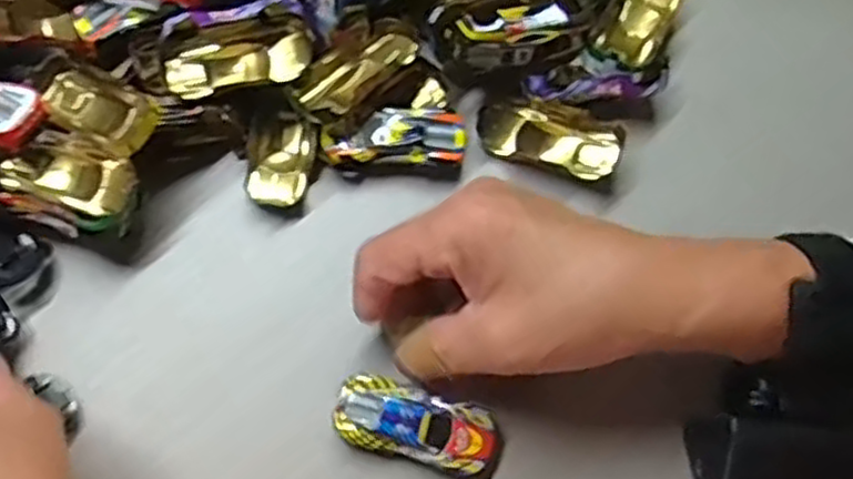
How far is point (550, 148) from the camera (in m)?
0.361
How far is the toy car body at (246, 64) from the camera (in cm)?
36.0
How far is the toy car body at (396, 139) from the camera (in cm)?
36.0
